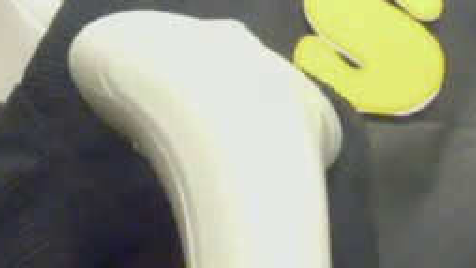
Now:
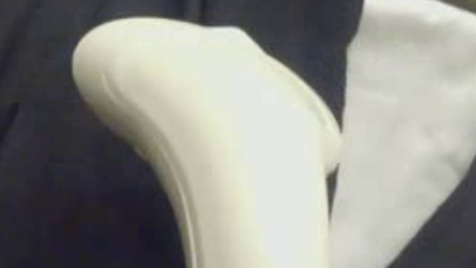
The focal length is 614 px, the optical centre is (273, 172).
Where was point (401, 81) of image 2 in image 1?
out of view
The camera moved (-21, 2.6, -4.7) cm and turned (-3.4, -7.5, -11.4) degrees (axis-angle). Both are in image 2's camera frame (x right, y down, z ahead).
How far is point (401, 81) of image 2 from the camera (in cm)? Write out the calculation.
Match in image 1: out of view, so can't triangulate
Estimated depth ≈ 26.7 cm
